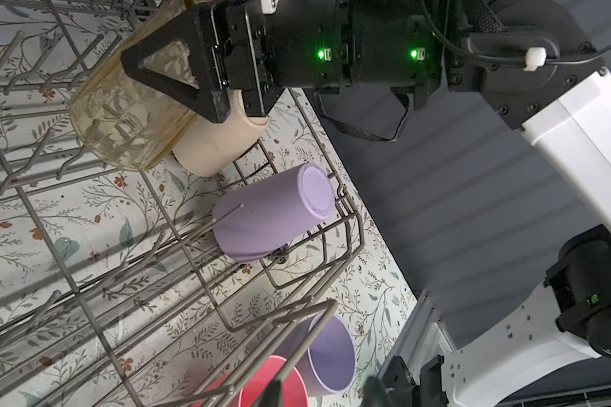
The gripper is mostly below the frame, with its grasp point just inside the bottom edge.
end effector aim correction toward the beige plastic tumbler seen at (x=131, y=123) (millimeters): 141 to the left and 5 up
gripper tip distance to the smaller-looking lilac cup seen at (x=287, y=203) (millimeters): 288
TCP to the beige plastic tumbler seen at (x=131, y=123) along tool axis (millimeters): 209
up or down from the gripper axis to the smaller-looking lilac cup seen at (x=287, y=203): down
